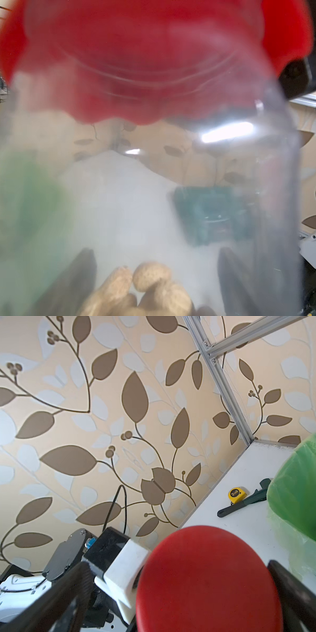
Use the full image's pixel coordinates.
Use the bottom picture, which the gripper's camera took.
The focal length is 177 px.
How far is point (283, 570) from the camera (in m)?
0.084
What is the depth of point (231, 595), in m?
0.076
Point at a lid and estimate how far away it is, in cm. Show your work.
Pixel: (207, 578)
Edges: (139, 578), (272, 578)
Apparent size = 272 - 139 = 133 px
Actual size ≈ 6.1 cm
Depth = focal length × actual size / apparent size = 177 × 6.1 / 133 = 8.1 cm
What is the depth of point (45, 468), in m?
0.571
